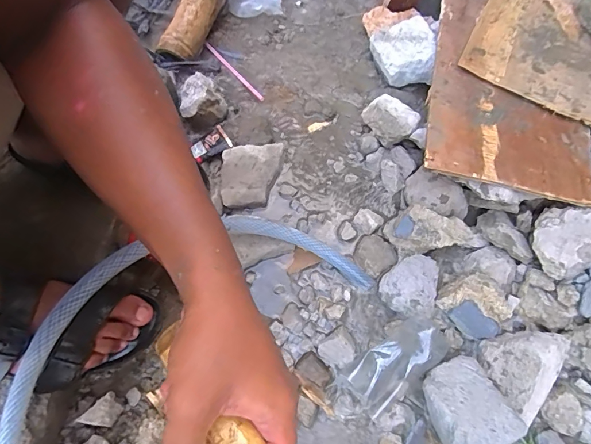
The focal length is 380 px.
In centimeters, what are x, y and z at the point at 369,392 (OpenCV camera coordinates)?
(9.2, 21.1, 46.6)

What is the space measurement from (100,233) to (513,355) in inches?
21.34

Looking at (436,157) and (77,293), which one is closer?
(77,293)

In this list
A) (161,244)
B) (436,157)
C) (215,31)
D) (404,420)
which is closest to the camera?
(161,244)

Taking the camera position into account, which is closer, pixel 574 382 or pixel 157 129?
pixel 157 129

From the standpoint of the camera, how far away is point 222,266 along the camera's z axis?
0.779ft

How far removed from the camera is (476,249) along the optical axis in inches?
21.06

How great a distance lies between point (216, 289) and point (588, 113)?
1.977 feet

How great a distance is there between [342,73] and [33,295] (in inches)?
22.58

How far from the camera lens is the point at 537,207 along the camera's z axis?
1.790ft

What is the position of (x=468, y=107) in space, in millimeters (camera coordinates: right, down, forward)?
(253, -167, 538)

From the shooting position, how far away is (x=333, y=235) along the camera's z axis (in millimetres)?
549

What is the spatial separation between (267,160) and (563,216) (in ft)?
1.38

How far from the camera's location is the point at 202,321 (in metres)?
0.22

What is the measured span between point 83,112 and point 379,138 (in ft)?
1.45

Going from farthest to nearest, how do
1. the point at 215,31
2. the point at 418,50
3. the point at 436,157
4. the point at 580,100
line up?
1. the point at 215,31
2. the point at 418,50
3. the point at 580,100
4. the point at 436,157

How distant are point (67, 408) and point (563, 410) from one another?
0.59m

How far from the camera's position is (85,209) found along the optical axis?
1.689 feet

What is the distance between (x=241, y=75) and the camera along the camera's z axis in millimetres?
694

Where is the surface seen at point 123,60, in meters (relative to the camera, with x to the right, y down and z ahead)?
(-0.114, -0.108, 0.260)

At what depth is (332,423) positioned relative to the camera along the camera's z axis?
460 millimetres

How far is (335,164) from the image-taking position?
0.60 metres

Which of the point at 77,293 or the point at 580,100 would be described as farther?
the point at 580,100
